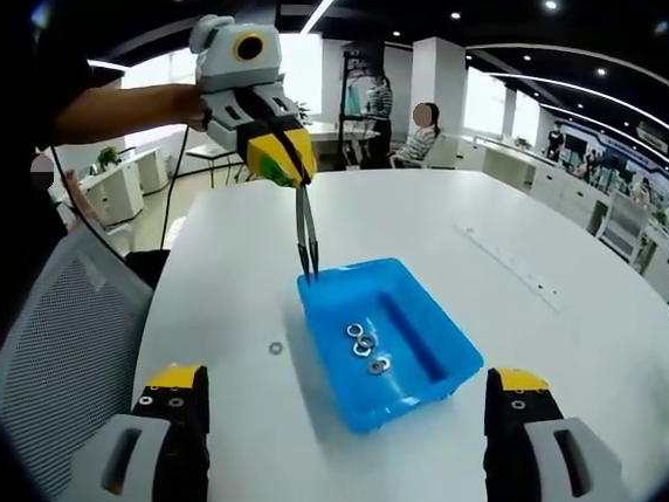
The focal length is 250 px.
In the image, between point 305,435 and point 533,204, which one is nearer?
point 305,435

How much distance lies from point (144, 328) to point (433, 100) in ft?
14.797

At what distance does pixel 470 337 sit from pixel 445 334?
0.071 meters

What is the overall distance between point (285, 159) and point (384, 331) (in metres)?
0.202

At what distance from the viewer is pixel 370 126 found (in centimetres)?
217.3

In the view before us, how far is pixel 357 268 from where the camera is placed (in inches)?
11.02

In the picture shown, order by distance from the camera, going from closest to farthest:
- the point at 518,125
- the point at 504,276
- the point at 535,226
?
the point at 504,276
the point at 535,226
the point at 518,125

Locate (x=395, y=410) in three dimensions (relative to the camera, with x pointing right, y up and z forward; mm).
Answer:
(40, -107, 138)

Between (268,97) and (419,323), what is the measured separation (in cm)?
27.3

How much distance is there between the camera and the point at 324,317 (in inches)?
10.93

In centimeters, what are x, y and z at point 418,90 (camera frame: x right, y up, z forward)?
(142.1, 286.4, 353.5)

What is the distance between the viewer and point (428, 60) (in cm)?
306.8

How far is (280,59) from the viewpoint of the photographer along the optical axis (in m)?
0.179

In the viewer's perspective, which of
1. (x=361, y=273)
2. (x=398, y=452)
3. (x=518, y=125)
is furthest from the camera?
(x=518, y=125)

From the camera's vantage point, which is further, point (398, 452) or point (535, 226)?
point (535, 226)

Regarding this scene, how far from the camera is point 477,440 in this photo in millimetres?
142

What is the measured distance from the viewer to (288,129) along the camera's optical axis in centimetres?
17.5

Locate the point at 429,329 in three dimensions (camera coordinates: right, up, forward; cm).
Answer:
(9.6, -8.0, 22.9)

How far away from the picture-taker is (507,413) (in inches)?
2.23

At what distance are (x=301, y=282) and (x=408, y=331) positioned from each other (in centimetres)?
12.9

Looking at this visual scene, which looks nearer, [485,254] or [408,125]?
[485,254]

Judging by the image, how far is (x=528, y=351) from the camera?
8.42 inches

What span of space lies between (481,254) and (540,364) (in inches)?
9.47
